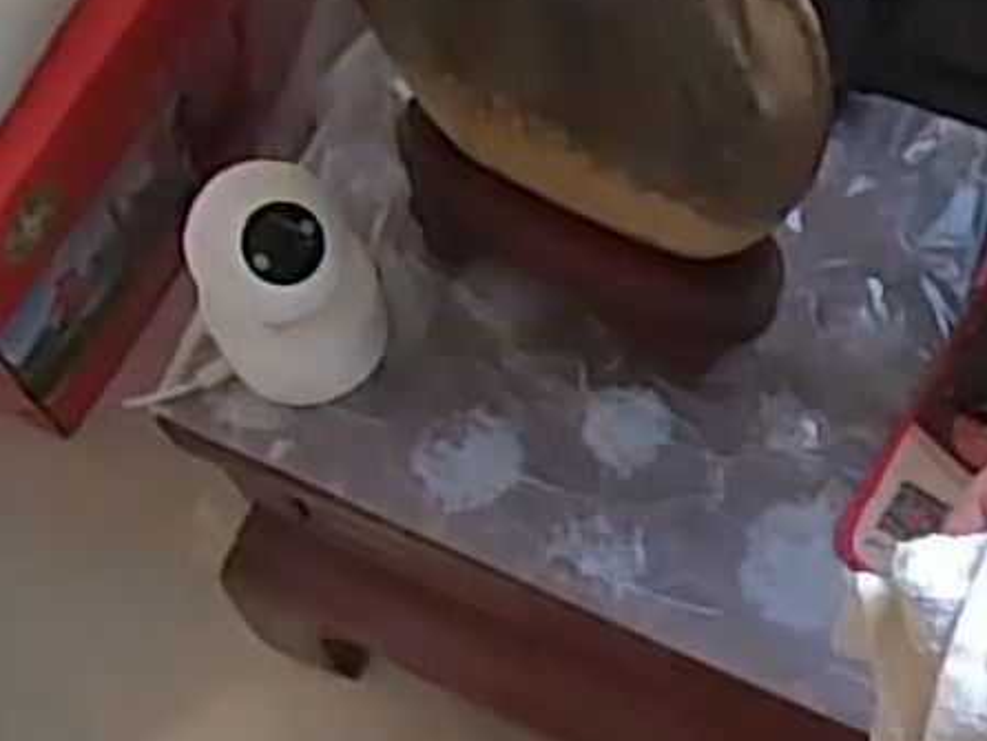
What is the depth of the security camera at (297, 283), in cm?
80.1
